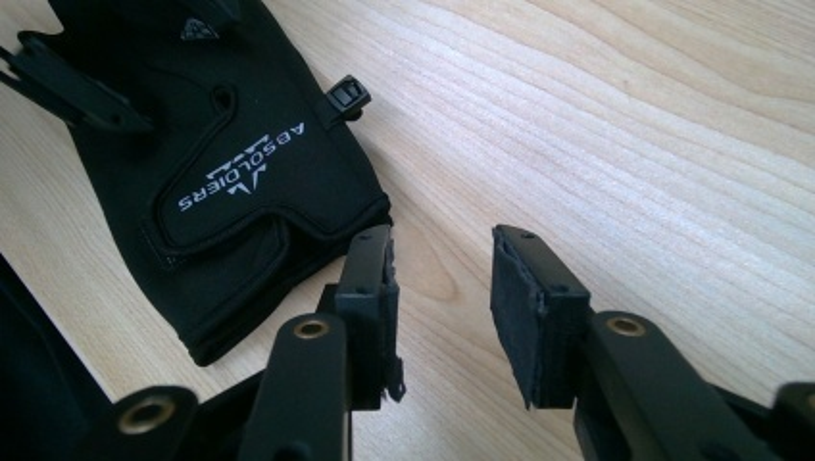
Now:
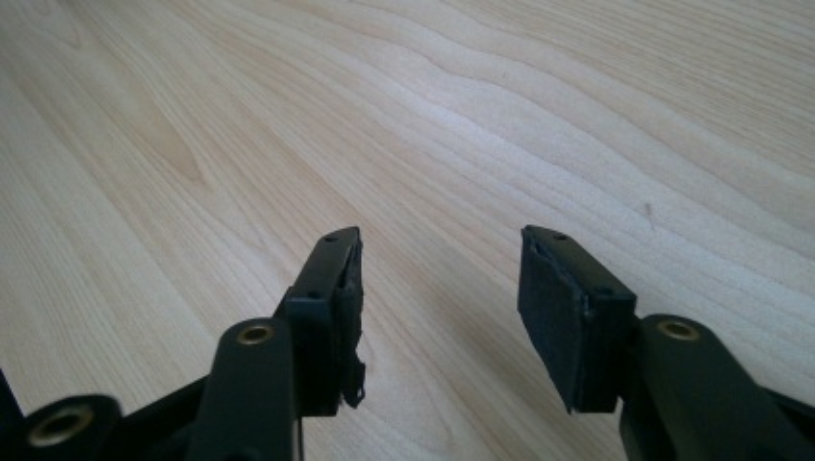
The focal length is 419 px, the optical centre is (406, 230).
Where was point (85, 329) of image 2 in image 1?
[98, 228]
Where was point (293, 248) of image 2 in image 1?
hidden
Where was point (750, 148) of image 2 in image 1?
[716, 29]
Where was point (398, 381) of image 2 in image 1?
[407, 246]
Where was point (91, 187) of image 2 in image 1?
hidden
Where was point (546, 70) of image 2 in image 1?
out of view
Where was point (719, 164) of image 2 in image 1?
[689, 44]
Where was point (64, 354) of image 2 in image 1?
[79, 252]
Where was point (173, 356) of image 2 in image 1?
hidden
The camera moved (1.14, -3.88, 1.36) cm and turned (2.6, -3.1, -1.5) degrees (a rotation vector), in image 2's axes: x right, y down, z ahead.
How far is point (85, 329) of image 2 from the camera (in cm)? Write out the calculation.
Same point in image 1: (98, 228)
Lens distortion: small
With the camera's turn undone = (98, 228) rotated by (-2.6, 3.1, 1.5) degrees = (131, 239)
Disparity in y = 239 - 329 = -90 px
Pixels from centre = 239 - 230 = 9 px
Depth = (focal length * move down - pixels from centre * move ahead) / disparity = (419 * (-3.88) - 9 * 1.36) / (-90) = (-1625.72 - 12.24) / (-90) = -1637.96 / (-90) = 18.2 cm
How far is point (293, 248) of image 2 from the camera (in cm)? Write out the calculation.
Same point in image 1: hidden, so can't triangulate
Depth ≈ 17.0 cm
